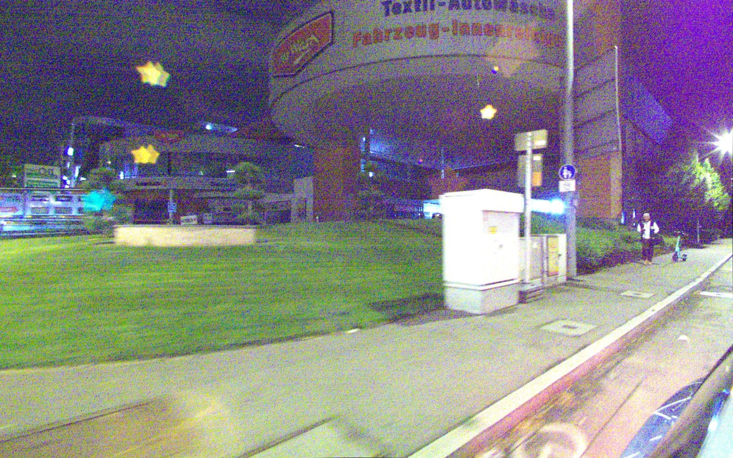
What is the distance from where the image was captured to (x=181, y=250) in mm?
7004

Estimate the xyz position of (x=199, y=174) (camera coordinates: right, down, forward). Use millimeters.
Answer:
(-21149, -6318, 49575)

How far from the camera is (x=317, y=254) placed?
8313 millimetres

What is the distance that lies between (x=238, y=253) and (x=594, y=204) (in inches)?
1064

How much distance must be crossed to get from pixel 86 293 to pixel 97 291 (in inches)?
5.0

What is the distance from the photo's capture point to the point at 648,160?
39924mm

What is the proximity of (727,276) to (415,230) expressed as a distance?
30.6ft

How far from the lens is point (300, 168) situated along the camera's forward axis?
56503mm

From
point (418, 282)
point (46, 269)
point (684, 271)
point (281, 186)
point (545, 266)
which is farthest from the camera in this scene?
point (281, 186)

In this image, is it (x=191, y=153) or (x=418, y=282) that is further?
(x=191, y=153)

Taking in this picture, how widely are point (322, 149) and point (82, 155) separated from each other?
35834 mm

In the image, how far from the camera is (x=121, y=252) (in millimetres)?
6787

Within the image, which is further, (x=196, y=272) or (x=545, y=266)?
(x=545, y=266)

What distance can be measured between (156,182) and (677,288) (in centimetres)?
5338

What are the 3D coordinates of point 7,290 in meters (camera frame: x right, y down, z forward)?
(-4.84, 0.87, 5.17)

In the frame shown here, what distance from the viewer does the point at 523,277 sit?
763 centimetres

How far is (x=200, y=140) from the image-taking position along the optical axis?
49539mm

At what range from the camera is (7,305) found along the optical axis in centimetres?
470

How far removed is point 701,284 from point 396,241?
7874mm

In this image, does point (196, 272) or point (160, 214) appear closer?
point (196, 272)

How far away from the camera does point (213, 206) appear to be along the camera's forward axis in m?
66.7

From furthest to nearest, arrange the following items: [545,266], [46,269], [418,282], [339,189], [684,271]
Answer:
[339,189] > [684,271] > [545,266] > [418,282] > [46,269]

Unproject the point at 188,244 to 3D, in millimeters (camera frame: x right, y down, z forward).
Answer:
(-3490, 392, 7654)
